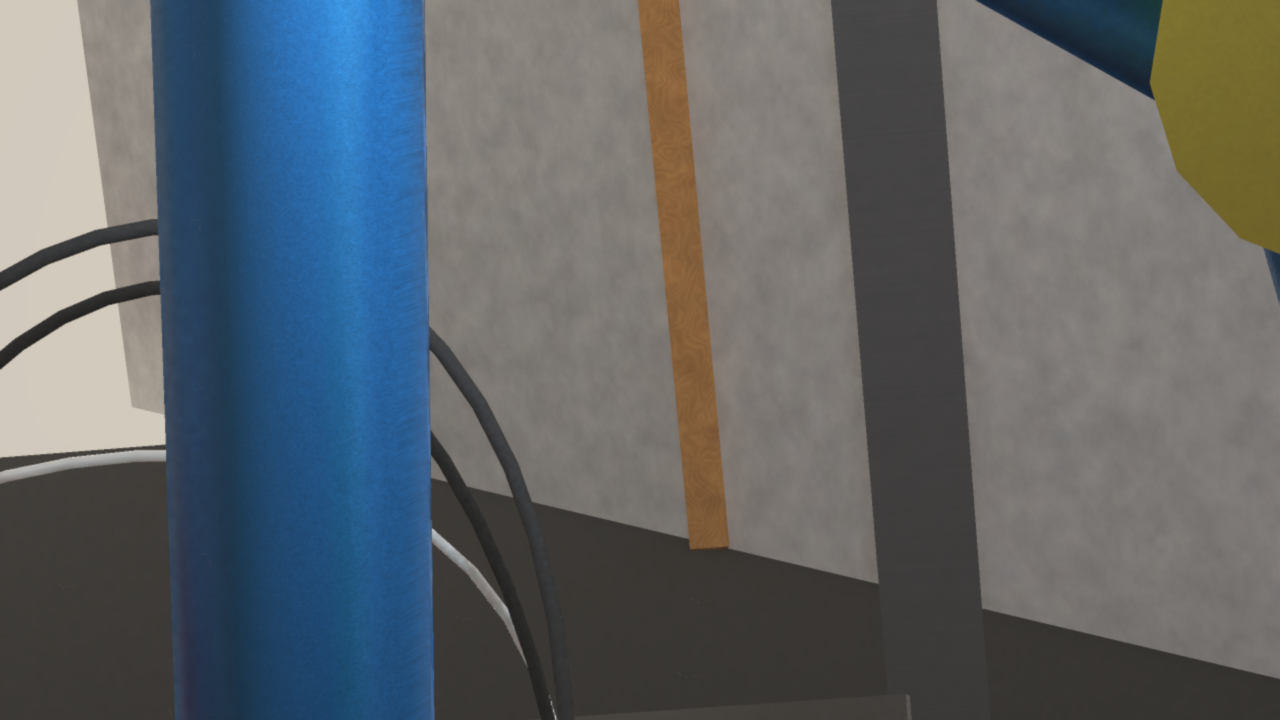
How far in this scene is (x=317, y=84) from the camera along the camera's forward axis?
2.645 feet

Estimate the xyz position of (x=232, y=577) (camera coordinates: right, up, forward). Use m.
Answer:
(-0.123, -0.066, 0.840)

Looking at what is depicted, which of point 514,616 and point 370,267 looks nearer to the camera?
point 370,267

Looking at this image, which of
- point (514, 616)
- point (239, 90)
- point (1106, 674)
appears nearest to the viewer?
point (239, 90)

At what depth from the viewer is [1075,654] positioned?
3740mm

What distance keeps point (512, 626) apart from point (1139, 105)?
250.4cm

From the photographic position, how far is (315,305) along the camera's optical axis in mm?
820

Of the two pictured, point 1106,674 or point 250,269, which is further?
point 1106,674

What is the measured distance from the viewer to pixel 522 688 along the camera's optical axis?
3.826 meters

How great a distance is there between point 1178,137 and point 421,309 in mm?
246

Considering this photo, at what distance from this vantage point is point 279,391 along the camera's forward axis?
2.702 feet

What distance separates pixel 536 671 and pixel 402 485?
0.356 metres

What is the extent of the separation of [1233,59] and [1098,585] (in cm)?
313.7

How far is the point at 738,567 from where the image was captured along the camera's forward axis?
14.173 ft

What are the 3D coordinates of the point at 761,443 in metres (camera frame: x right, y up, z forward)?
(0.188, -0.129, 4.316)

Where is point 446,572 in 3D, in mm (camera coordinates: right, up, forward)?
(-309, -340, 4456)

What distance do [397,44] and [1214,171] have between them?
0.246 m

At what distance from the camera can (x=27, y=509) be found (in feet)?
16.972

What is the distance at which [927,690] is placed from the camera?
3.053 m

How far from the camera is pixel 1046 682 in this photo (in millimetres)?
3637

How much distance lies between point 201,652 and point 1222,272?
110.13 inches

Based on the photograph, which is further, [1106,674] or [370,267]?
[1106,674]

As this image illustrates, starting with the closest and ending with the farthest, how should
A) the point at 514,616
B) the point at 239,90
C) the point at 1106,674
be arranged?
the point at 239,90, the point at 514,616, the point at 1106,674
